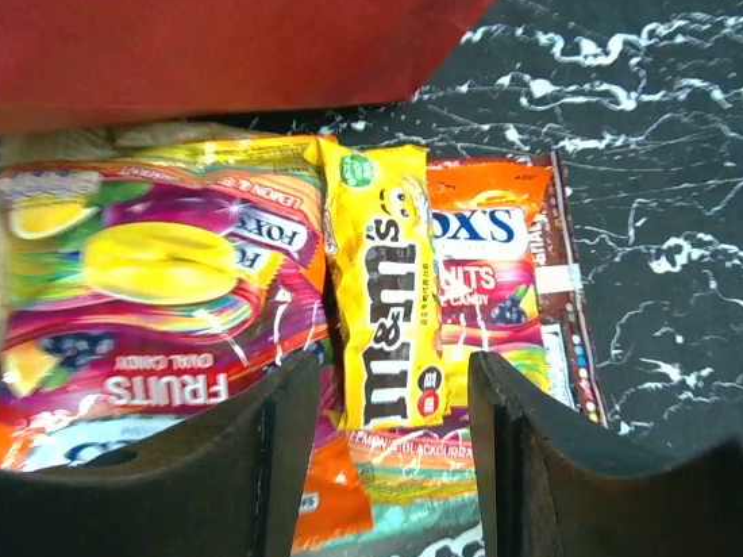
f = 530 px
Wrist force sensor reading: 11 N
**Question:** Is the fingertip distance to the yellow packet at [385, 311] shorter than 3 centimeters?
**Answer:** No.

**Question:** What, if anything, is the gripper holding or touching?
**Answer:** It doesn't clearly hold anything; its open fingers are on either side of the lower end of the yellow M&M's packet.

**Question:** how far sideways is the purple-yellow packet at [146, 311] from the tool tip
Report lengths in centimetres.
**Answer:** 8.9 centimeters left.

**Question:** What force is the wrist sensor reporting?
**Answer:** 11 N

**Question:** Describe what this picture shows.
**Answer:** A gripper's two black fingers are positioned over several colourful candy packets, including M&M's and Fox's Fruits, lying on a black surface with white marbling, with something red at the top left.

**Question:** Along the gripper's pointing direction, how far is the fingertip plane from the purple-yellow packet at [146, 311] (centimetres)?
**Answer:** Around 3.5 centimeters.

